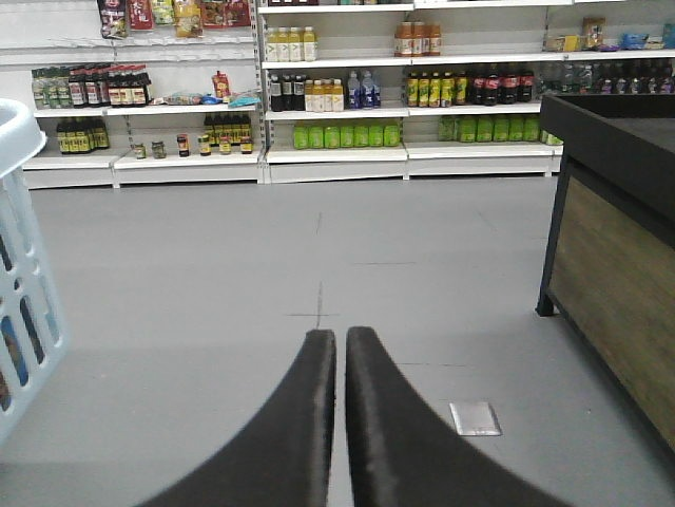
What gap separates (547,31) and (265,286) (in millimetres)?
2558

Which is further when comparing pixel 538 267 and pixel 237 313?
pixel 538 267

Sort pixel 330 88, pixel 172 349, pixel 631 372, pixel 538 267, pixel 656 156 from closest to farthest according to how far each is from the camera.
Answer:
pixel 656 156, pixel 631 372, pixel 172 349, pixel 538 267, pixel 330 88

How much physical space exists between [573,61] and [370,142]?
52.71 inches

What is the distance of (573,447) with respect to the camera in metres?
1.304

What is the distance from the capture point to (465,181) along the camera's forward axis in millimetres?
3266

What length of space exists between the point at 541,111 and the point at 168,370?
1401 mm

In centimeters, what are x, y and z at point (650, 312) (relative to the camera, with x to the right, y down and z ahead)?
(71.8, 17.1, 119.4)

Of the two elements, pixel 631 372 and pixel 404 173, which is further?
pixel 404 173

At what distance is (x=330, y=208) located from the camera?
2.857m

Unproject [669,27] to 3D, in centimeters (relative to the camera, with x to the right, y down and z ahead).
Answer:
(211.1, -131.7, 329.8)

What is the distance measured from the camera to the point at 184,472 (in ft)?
4.154

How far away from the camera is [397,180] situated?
331.7 cm

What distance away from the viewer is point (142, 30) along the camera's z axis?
3304mm

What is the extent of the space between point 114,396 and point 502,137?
2805 mm

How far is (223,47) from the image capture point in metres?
3.326

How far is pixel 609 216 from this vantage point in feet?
4.449
